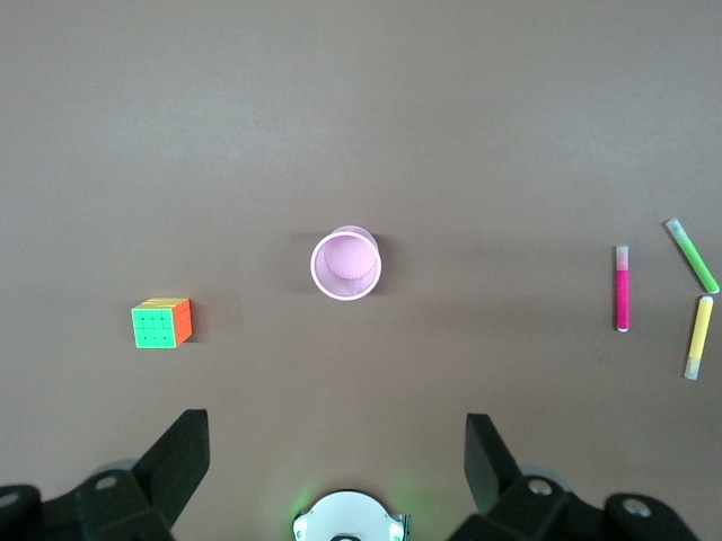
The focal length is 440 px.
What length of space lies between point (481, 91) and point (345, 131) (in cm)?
19.6

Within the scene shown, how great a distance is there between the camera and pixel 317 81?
1.996 feet

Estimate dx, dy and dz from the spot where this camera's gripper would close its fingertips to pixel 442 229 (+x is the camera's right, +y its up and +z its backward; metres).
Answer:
(0.126, 0.130, -0.481)

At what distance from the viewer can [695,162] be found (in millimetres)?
613

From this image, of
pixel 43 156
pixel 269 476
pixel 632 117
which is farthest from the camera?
pixel 269 476

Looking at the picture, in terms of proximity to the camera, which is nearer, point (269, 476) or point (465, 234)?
point (465, 234)

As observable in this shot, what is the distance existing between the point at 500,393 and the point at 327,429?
11.27 inches

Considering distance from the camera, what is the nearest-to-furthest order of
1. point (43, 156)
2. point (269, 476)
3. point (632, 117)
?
point (632, 117) < point (43, 156) < point (269, 476)

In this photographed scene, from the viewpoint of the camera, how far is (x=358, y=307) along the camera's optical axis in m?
0.68

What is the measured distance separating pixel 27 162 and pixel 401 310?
0.60 meters

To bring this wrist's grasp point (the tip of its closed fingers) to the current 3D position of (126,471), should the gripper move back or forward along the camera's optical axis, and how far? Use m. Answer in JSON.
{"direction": "back", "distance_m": 0.053}

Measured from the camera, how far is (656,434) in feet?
2.30

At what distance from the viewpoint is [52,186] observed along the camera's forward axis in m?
0.65

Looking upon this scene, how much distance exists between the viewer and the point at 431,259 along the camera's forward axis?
0.66 meters

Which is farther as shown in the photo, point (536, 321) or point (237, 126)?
point (536, 321)

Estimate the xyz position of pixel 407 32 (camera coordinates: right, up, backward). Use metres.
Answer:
(0.059, 0.331, -0.591)

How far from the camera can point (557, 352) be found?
678 millimetres

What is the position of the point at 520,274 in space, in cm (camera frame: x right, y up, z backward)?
(23.5, 0.1, -65.5)

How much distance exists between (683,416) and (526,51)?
2.014 ft

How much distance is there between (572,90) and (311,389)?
0.59 m

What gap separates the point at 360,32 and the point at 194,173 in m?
0.31

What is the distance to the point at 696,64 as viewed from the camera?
0.59 m

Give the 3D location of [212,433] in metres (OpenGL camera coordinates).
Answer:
(-0.254, -0.265, -0.730)

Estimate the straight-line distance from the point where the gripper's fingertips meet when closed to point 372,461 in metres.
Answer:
0.62

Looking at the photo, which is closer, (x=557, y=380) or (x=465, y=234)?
(x=465, y=234)

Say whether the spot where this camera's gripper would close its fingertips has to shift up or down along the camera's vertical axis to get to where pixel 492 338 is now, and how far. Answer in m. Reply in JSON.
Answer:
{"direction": "down", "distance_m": 0.036}

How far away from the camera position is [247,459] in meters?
0.74
